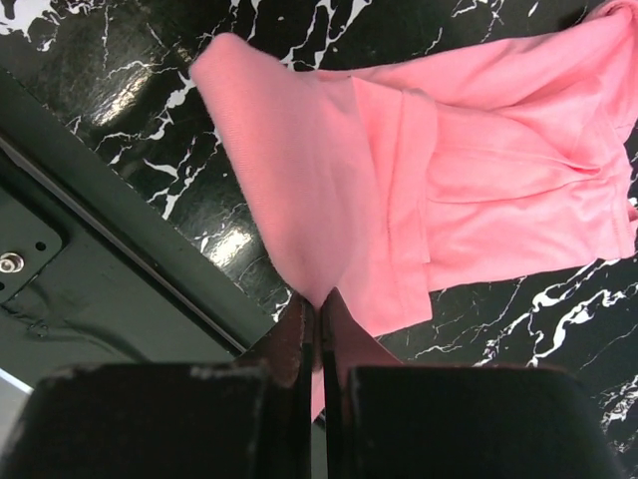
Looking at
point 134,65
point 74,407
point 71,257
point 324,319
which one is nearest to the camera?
point 74,407

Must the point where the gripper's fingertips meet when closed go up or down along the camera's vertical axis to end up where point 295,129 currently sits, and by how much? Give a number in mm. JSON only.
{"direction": "up", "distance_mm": 55}

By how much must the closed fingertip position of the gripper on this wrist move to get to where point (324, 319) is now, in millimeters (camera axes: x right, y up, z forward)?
(2, -2, -41)

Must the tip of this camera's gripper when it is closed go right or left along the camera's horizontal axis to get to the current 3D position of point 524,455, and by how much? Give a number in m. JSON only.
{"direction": "right", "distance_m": 0.017}

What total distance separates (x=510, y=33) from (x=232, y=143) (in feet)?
0.839

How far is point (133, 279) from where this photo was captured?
0.280 meters

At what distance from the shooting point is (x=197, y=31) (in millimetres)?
242

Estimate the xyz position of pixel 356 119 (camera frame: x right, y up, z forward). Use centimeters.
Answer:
(2.0, 7.5, 23.6)

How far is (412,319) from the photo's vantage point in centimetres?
29.6

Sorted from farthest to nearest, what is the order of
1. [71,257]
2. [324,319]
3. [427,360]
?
1. [427,360]
2. [71,257]
3. [324,319]

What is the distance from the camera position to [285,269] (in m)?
0.125

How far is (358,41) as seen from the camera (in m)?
0.259

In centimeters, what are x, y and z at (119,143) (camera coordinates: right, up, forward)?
(-13.3, 6.6, 25.3)

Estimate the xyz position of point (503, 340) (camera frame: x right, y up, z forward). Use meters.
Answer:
(0.164, -0.088, 0.353)

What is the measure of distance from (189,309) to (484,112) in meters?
0.259

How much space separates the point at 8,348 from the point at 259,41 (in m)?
0.275

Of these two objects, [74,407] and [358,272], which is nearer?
[74,407]

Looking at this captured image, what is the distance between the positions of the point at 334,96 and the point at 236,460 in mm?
223

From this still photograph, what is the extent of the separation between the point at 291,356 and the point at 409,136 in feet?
0.663

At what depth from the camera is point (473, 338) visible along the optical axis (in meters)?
0.346

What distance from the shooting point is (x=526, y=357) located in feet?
1.191

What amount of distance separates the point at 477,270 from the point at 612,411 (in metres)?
0.260

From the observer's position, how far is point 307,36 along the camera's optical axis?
25.3 cm

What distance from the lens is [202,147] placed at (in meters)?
0.262

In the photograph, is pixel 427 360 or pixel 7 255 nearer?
pixel 7 255

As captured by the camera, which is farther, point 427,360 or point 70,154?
point 427,360

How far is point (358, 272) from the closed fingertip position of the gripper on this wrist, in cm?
12.1
